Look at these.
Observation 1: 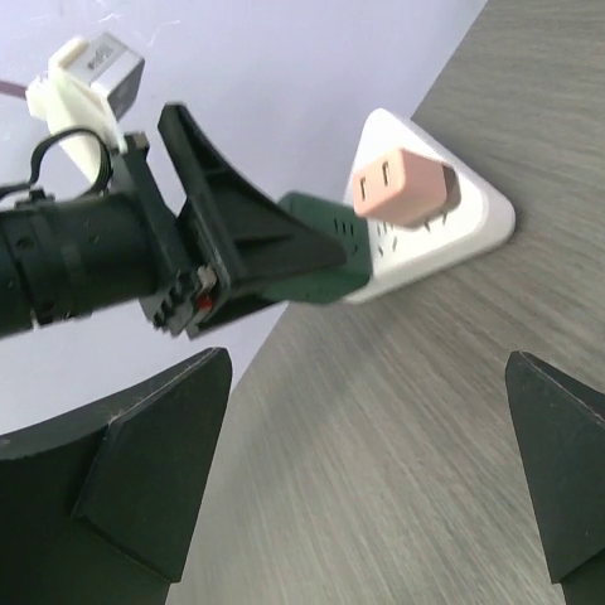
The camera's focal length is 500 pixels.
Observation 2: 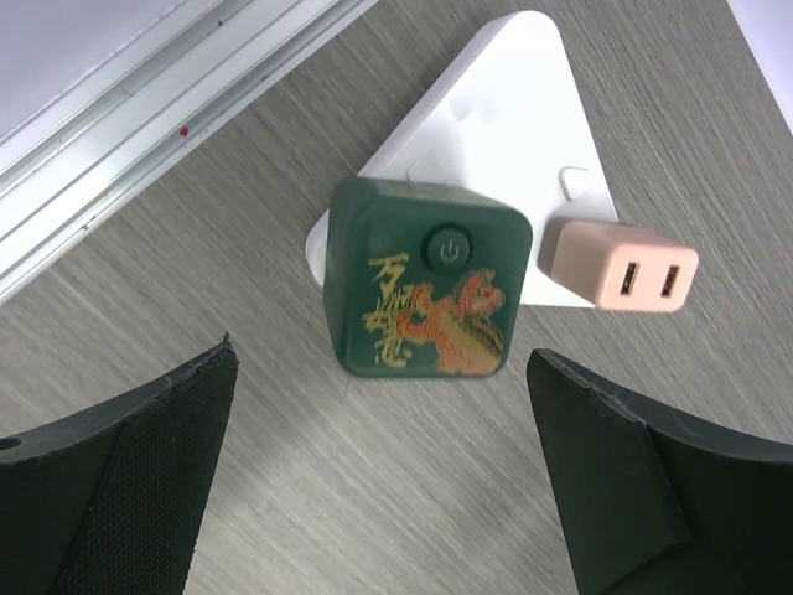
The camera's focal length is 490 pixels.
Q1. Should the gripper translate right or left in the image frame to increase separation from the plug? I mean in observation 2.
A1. left

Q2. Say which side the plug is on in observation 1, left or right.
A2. right

